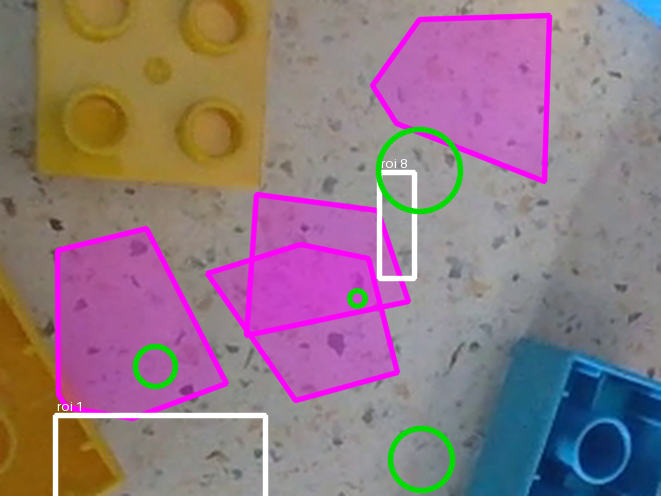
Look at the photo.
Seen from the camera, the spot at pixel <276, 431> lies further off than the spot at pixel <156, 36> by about 29 millimetres.
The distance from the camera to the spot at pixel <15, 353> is 137 millimetres.
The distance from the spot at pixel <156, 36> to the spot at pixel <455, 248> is 68 millimetres.
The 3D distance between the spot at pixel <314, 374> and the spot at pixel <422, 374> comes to 22 millimetres.
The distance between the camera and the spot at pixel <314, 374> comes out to 170 millimetres.
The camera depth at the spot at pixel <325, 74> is 167 millimetres.
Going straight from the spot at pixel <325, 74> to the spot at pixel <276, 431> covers 65 millimetres.
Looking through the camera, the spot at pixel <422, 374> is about 177 millimetres away.
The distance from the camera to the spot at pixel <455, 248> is 177 millimetres.
